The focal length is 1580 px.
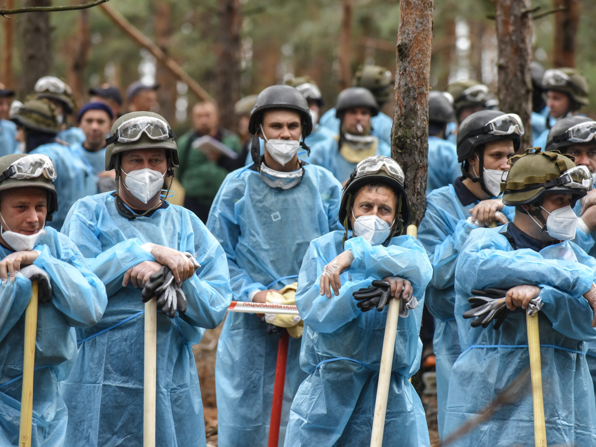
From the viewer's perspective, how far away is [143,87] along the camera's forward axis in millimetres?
21549

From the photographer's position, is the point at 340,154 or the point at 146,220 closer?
the point at 146,220

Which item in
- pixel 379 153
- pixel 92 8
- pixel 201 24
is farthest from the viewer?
pixel 201 24

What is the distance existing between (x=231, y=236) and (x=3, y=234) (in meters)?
3.54

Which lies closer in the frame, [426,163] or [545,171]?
[545,171]

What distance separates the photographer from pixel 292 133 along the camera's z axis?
449 inches

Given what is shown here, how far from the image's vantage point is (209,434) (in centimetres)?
1505

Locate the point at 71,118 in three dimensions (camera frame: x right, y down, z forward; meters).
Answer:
(-3.17, -1.47, 22.07)

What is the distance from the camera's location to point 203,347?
62.4 ft

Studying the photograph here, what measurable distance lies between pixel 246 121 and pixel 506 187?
13371 millimetres

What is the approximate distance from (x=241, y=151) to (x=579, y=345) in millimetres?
12371

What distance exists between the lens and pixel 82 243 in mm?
9109

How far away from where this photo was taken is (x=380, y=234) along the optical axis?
8.78 m

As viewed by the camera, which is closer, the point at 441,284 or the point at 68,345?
the point at 68,345

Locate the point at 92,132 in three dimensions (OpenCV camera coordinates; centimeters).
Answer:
(-229, -102, 1759)

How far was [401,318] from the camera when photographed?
337 inches

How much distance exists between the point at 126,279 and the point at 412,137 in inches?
132

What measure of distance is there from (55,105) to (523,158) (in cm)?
992

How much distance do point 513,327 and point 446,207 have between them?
249 centimetres

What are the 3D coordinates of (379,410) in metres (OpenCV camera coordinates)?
(0.42, 0.96, 8.09)

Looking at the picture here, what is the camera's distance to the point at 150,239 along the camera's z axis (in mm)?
9276

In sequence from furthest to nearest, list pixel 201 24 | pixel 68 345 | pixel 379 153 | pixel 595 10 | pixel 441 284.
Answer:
1. pixel 201 24
2. pixel 595 10
3. pixel 379 153
4. pixel 441 284
5. pixel 68 345

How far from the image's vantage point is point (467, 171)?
450 inches
